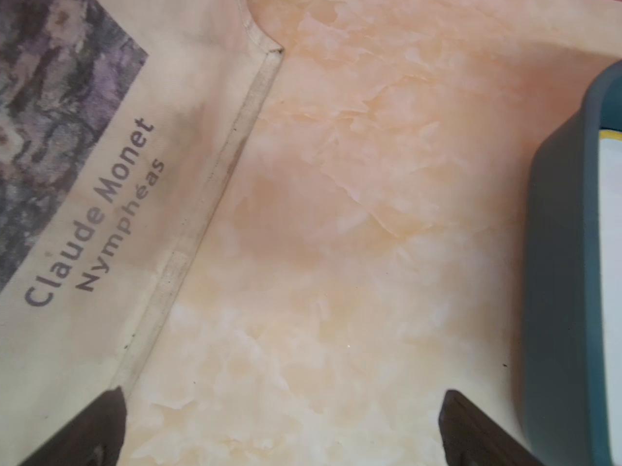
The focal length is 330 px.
Looking at the spot at (577, 342) and the spot at (470, 377), what sits nearer the lens is the spot at (577, 342).
The distance from the camera to the spot at (74, 461) is 0.071 m.
The spot at (202, 69) appears at a camera distance of 0.197 m.
The Euclidean distance from the spot at (74, 461) to the box at (563, 236) measures 0.227 m.
Given the spot at (341, 383) and the spot at (61, 376), the farther one from the lens is the spot at (341, 383).
